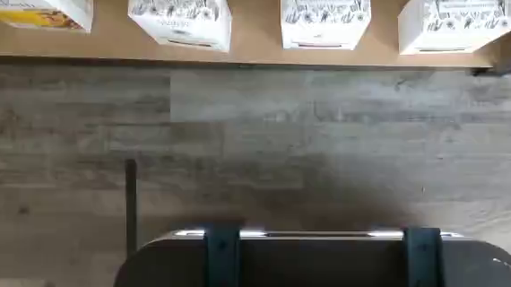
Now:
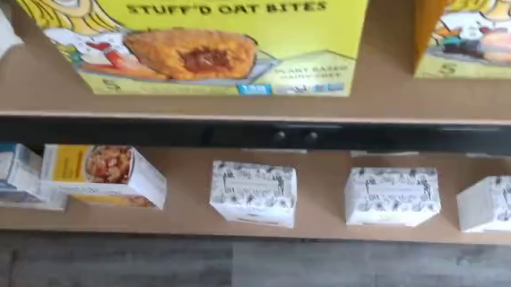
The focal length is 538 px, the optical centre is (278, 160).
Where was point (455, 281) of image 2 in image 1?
[393, 106]
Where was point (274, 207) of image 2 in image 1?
[198, 19]
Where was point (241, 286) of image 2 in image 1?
[180, 114]
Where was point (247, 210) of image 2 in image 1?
[170, 24]
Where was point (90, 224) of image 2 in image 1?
[15, 48]
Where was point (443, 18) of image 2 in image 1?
out of view
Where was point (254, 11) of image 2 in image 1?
out of view
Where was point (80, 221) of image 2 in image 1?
[4, 44]
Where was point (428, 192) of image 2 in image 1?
[359, 1]
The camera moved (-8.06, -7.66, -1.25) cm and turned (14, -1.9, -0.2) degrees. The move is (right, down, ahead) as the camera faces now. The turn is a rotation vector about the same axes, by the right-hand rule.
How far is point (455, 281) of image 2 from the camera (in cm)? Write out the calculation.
In image 1: (393, 106)
Lens distortion: small
Without the rotation = (393, 106) rotated by (-14, 1.9, 0.2) degrees = (413, 239)
Disparity in x = 413 − 455 = -42 px
Pixels from centre = 413 − 278 = 135 px
Depth = (focal length × move right − pixels from centre × move ahead) / disparity = (538 × (-8.06) − 135 × (-1.25)) / (-42) = (-4336.28 − (-168.75)) / (-42) = -4167.53 / (-42) = 99.2 cm
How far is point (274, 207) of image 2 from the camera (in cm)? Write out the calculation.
In image 1: (198, 19)
Lens distortion: small
Without the rotation = (198, 19) rotated by (-14, 1.9, 0.2) degrees = (219, 154)
Disparity in x = 219 − 274 = -55 px
Pixels from centre = 219 − 278 = -59 px
Depth = (focal length × move right − pixels from centre × move ahead) / disparity = (538 × (-8.06) − (-59) × (-1.25)) / (-55) = (-4336.28 − 73.75) / (-55) = -4410.03 / (-55) = 80.2 cm
